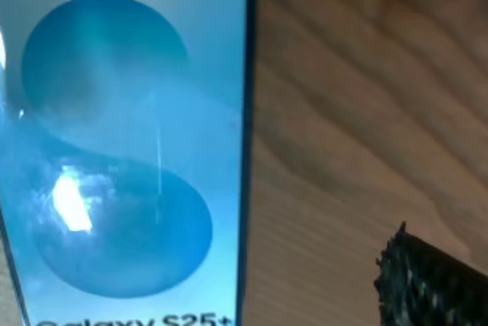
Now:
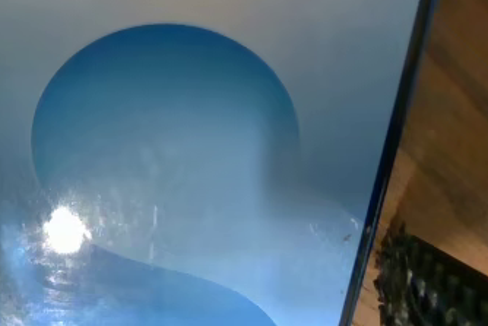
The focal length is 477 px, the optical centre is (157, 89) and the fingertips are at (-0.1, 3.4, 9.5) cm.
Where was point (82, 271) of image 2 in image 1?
[65, 163]
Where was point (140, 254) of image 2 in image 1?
[102, 150]
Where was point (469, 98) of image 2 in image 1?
[305, 27]
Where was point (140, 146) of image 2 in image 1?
[89, 71]
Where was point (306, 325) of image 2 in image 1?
[217, 186]
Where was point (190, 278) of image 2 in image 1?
[137, 164]
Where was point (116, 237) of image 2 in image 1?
[81, 137]
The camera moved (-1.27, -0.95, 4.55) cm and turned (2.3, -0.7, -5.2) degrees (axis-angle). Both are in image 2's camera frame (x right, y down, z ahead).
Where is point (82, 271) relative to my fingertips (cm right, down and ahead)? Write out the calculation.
In image 1: (65, 163)
Lens distortion: small
Without the rotation = (65, 163) rotated by (-2.3, 0.7, 5.2) degrees = (63, 174)
Parallax in y = 174 - 271 = -97 px
Pixels from centre = 174 - 89 = 85 px
Depth = (focal length * move down - pixels from centre * move ahead) / parallax = (477 * (-0.95) - 85 * 4.55) / (-97) = (-453.15 - 386.75) / (-97) = -839.9 / (-97) = 8.7 cm
Right of the camera = (x - centre x) * depth / focal length = (82 - 157) * 8.7 / 477 = -1.4 cm
Down from the camera = (y - centre y) * depth / focal length = (271 - 89) * 8.7 / 477 = 3.3 cm
Offset = (right, down, depth) - fingertips = (-1.4, 3.3, 8.7) - (-0.1, 3.4, 9.5) = (-1.3, -0.1, -0.8) cm
Would closing now pinch that exact spot? yes
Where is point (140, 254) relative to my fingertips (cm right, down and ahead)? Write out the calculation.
In image 1: (102, 150)
Lens distortion: small
Without the rotation = (102, 150) rotated by (-2.3, 0.7, 5.2) degrees = (101, 164)
Parallax in y = 164 - 254 = -90 px
Pixels from centre = 164 - 89 = 75 px
Depth = (focal length * move down - pixels from centre * move ahead) / parallax = (477 * (-0.95) - 75 * 4.55) / (-90) = (-453.15 - 341.25) / (-90) = -794.4 / (-90) = 8.8 cm
Right of the camera = (x - centre x) * depth / focal length = (140 - 157) * 8.8 / 477 = -0.3 cm
Down from the camera = (y - centre y) * depth / focal length = (254 - 89) * 8.8 / 477 = 3.0 cm
Offset = (right, down, depth) - fingertips = (-0.3, 3.0, 8.8) - (-0.1, 3.4, 9.5) = (-0.2, -0.4, -0.7) cm
Would closing now pinch that exact spot? yes
